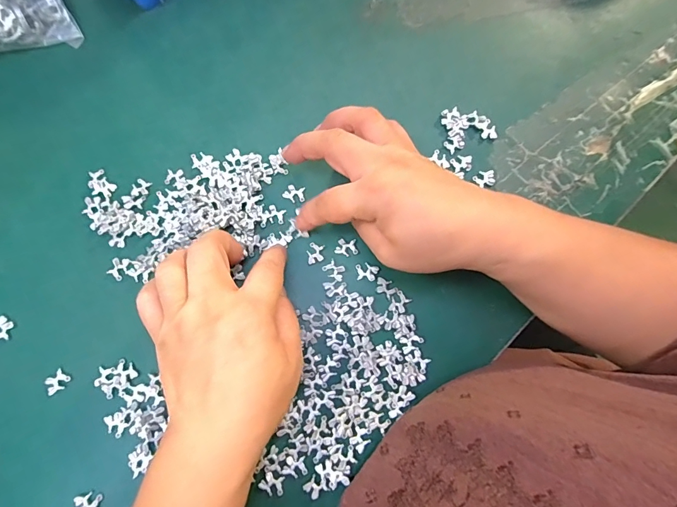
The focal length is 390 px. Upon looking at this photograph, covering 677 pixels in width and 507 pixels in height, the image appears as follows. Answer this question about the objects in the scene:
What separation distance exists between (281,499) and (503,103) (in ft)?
1.064

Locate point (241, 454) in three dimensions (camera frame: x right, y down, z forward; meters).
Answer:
(-0.049, 0.100, 0.191)

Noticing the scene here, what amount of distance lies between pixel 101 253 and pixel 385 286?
0.671 ft

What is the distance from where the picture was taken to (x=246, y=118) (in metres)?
0.299

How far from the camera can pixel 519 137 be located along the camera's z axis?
307mm

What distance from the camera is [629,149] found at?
311 mm

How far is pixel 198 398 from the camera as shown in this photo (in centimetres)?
19.7

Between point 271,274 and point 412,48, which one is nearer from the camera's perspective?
point 271,274

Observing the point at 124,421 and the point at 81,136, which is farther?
the point at 81,136

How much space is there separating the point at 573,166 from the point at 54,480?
422 mm

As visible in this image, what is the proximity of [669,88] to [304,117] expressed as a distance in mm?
287

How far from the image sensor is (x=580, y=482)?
161 mm

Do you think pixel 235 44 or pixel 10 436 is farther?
pixel 235 44

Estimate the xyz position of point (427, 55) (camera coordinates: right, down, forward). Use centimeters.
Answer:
(7.0, -15.8, 31.4)

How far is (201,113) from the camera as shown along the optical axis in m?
0.298

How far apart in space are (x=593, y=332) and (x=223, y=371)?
22.8 centimetres

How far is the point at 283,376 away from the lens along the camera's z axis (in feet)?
0.684

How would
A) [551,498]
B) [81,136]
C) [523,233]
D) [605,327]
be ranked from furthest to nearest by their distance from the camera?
1. [81,136]
2. [605,327]
3. [523,233]
4. [551,498]

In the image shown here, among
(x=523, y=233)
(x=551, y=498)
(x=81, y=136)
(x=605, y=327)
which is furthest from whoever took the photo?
(x=81, y=136)

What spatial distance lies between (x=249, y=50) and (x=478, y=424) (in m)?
0.308

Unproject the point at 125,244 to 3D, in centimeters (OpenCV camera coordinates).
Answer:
(-15.5, -0.7, 27.3)

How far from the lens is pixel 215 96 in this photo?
11.90 inches

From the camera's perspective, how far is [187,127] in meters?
0.295
